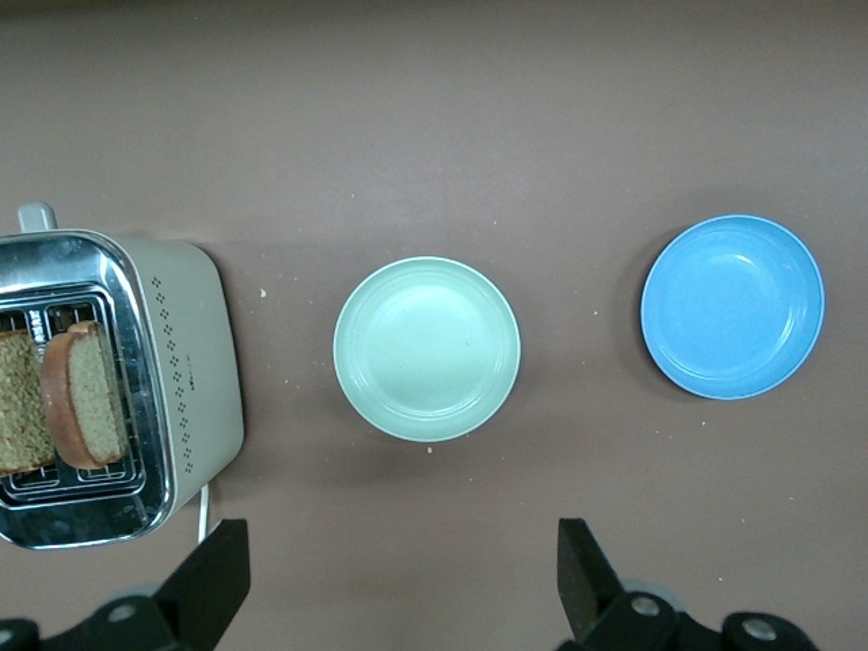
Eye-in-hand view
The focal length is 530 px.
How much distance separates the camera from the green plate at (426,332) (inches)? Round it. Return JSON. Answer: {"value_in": 23}
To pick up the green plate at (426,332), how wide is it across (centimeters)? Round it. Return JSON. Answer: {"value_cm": 20}
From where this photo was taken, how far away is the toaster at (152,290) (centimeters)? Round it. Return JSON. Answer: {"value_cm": 42}
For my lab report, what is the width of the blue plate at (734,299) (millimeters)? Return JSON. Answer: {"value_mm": 193}
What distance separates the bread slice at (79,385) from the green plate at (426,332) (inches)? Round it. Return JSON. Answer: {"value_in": 13}
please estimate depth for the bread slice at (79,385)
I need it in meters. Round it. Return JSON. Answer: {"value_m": 0.37}
